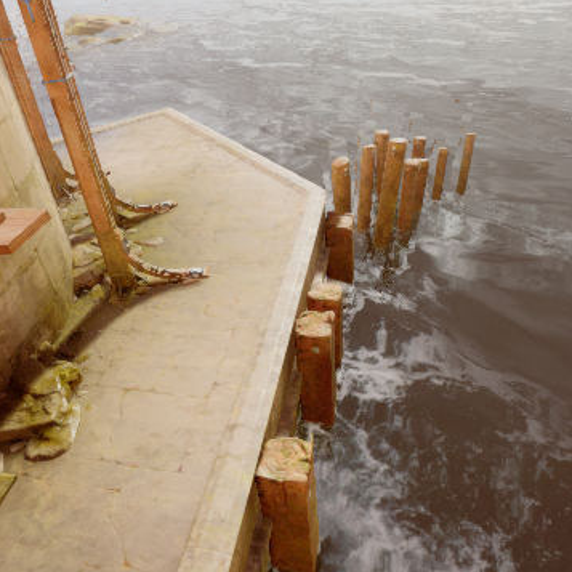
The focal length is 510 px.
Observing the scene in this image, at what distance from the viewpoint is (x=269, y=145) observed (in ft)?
52.6

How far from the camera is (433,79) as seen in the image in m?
20.1

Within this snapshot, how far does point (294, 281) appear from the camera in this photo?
6.02 m

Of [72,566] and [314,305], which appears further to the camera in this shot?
[314,305]

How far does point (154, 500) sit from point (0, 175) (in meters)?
3.21

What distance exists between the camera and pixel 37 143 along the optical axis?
7753 millimetres

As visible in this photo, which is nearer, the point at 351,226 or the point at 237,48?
the point at 351,226

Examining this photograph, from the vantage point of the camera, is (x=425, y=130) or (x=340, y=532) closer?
(x=340, y=532)

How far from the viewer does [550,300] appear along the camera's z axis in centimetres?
917

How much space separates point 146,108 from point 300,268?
1676cm

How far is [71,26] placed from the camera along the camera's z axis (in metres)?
30.4

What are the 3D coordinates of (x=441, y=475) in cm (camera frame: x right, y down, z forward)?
(195, 237, 667)

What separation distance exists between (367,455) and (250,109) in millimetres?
15176

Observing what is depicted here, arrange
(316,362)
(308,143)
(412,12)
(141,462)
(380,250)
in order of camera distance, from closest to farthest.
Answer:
(141,462) < (316,362) < (380,250) < (308,143) < (412,12)

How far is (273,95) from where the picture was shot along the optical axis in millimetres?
20226

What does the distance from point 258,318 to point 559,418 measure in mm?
4574

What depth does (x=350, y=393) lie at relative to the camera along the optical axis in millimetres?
7821

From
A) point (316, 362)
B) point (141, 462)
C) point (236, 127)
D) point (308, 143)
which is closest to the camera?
point (141, 462)

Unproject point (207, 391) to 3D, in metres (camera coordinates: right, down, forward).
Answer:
(-0.74, 0.98, 4.81)

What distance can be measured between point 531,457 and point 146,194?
6.74 metres

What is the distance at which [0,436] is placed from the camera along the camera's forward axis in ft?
14.7

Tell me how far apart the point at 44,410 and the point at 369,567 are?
12.7 feet

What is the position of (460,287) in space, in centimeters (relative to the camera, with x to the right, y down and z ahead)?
(321, 1, 963)
